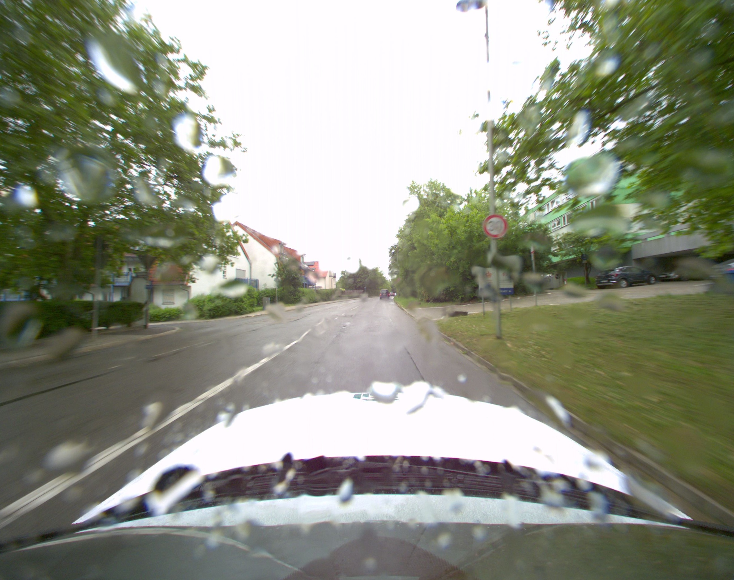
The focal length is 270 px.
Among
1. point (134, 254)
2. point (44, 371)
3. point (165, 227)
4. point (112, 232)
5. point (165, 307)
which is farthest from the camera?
point (165, 307)

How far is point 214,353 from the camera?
6834mm

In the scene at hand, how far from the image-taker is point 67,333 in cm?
1024

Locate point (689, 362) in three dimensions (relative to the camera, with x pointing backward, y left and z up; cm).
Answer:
(-424, -489, -113)

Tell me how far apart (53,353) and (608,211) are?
16.0 metres

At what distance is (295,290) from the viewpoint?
34689mm

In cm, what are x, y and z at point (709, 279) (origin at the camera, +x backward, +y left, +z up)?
(-1596, -1959, 52)

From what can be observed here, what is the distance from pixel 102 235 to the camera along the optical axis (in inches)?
371

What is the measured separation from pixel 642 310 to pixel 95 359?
15.7 metres

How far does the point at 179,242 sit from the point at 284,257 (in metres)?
27.4

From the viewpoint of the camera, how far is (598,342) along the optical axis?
5.76 meters

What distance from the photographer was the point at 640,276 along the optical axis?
2083 cm

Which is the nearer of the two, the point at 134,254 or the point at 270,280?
the point at 134,254

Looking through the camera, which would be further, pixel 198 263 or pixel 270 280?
pixel 270 280

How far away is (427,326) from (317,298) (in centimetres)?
3064

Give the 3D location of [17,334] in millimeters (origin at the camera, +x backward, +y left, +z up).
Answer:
(-8582, 11071, -1432)

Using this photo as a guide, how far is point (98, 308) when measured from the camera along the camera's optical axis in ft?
35.6

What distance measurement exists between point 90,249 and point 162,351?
674cm

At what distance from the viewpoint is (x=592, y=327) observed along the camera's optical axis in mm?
7223

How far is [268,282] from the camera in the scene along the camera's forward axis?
3728 centimetres

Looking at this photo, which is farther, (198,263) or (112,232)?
(198,263)

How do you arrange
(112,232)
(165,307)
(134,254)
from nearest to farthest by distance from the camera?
(112,232) → (134,254) → (165,307)

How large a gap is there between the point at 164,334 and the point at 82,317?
8.74ft
